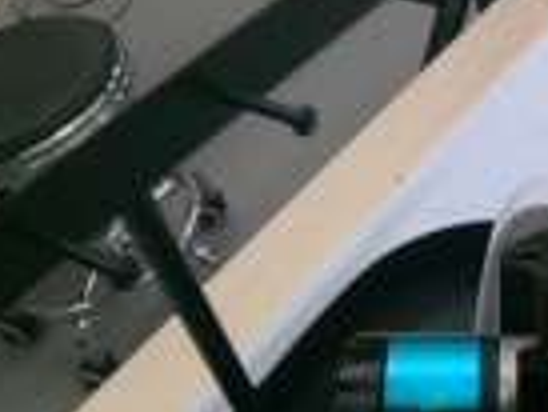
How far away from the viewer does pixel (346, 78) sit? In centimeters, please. 178.2
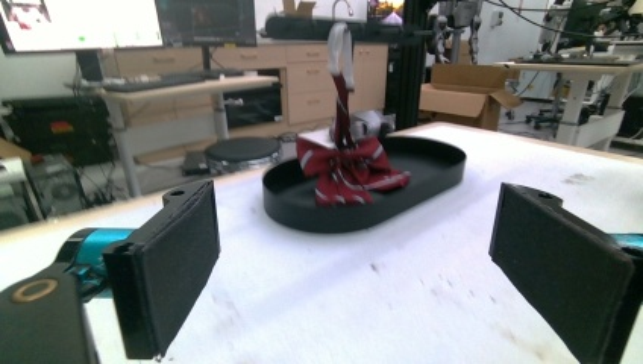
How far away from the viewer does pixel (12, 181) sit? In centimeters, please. 117.7
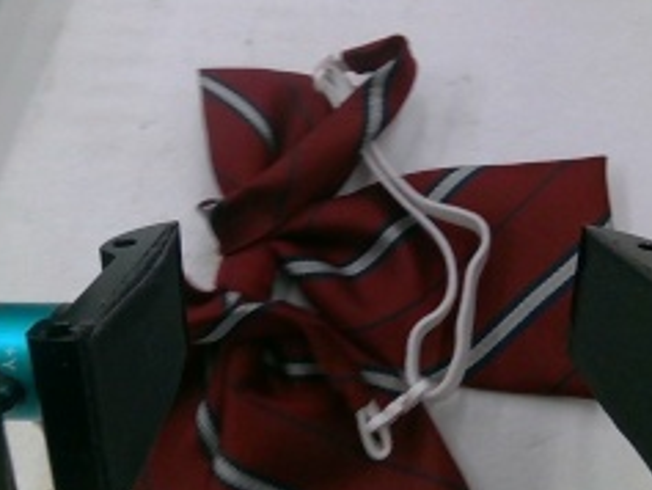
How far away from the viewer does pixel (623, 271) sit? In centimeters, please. 9.0
